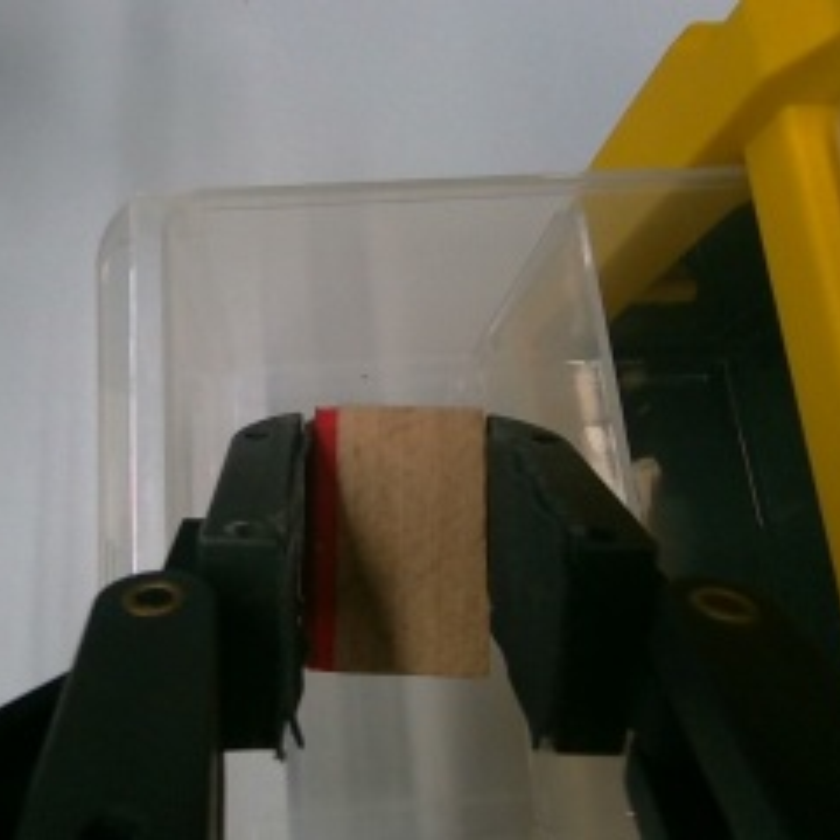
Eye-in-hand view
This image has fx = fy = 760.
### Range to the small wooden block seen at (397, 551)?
Approximately 8.1 cm

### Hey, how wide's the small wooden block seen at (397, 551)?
Approximately 1.8 cm

